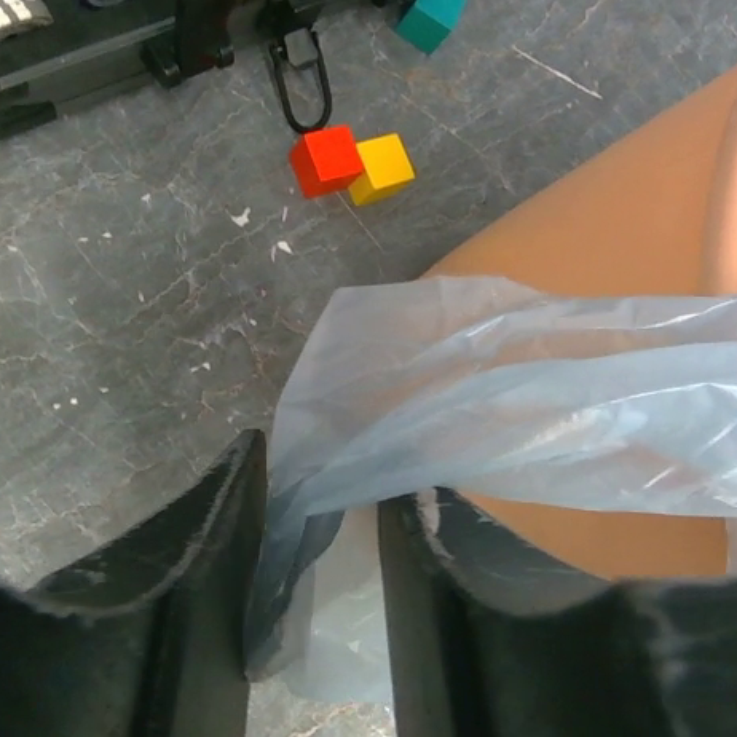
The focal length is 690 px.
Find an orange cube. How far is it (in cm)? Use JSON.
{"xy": [324, 157], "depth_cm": 33.4}
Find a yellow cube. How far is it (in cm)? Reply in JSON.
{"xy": [390, 174], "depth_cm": 34.4}
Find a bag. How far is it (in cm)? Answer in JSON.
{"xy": [686, 405], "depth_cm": 9.9}
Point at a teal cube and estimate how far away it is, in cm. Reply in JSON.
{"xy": [428, 23], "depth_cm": 37.2}
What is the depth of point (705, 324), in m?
0.108
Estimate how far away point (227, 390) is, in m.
0.326
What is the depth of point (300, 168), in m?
0.347
